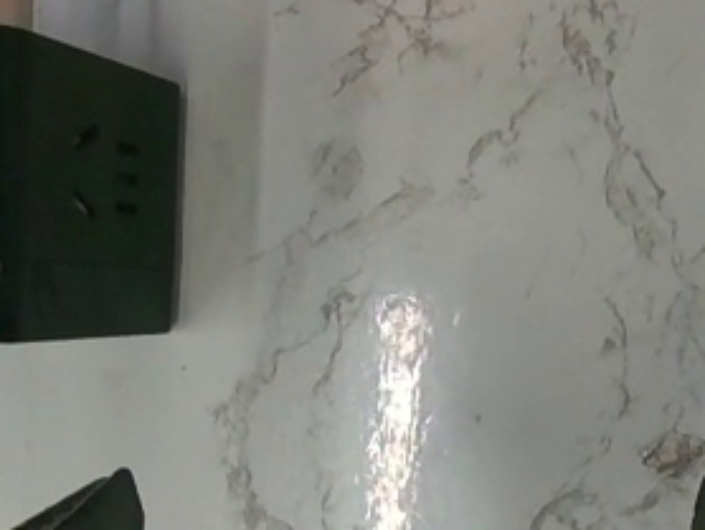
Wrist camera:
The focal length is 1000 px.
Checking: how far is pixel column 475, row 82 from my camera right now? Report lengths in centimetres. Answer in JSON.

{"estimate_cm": 21.5}

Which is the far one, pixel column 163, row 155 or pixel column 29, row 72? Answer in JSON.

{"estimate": "pixel column 163, row 155"}

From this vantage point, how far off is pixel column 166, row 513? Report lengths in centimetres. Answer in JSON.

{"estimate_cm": 24.1}

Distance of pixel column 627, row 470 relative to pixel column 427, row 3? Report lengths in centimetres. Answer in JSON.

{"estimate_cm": 10.8}

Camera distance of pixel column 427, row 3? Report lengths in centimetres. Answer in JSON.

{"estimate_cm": 21.9}

